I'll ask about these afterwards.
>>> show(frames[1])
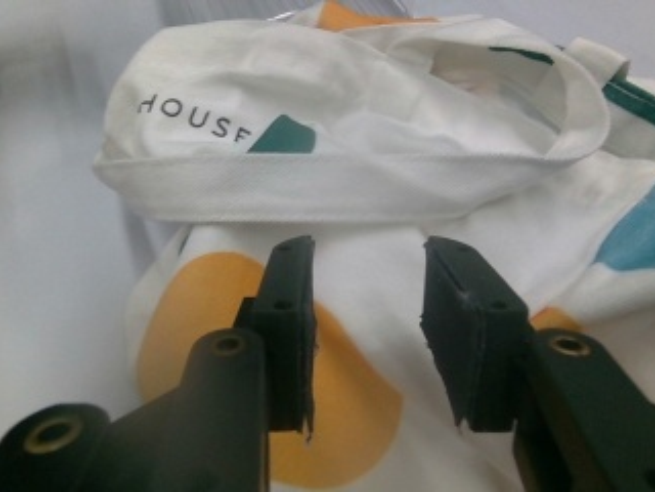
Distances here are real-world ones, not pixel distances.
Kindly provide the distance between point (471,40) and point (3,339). Around 26.8 centimeters.
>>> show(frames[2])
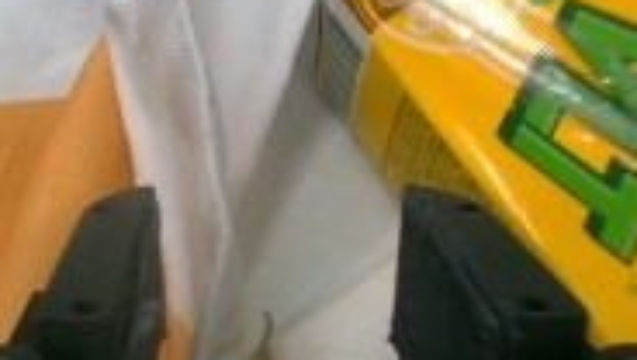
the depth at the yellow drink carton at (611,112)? Around 15.6 centimeters.
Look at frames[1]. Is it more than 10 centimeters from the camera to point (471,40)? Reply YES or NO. YES.
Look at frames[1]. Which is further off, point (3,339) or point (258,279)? Point (3,339).
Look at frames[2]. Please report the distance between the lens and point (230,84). Around 15.9 centimeters.
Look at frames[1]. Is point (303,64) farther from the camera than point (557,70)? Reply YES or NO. YES.
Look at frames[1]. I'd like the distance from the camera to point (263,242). Around 15.1 centimeters.
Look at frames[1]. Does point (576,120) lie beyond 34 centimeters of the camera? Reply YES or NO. NO.
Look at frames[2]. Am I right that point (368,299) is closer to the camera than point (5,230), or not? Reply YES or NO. NO.
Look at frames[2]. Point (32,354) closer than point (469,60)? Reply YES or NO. YES.
